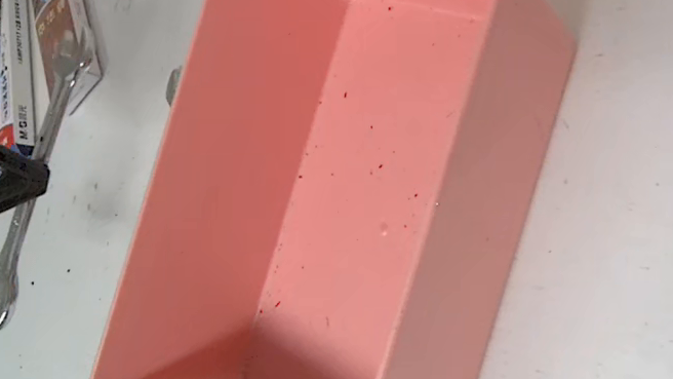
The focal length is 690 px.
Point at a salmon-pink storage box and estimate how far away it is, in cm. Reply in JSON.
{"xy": [477, 223], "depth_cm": 26.4}
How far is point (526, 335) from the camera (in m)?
0.291
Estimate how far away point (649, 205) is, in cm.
27.1
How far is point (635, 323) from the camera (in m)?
0.267
